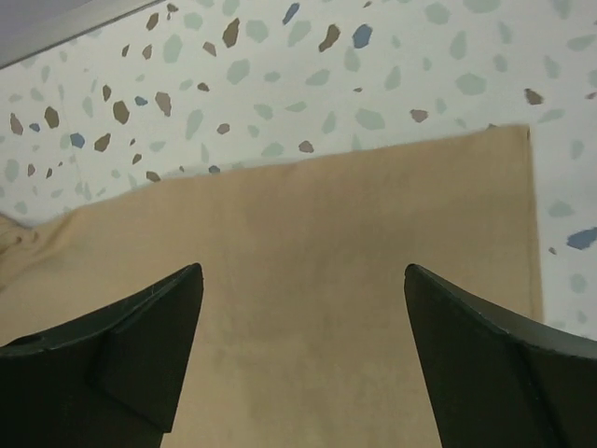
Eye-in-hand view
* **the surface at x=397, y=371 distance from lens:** 10.3 inches
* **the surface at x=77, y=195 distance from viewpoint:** 12.4 inches
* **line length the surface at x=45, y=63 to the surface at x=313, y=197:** 10.3 inches
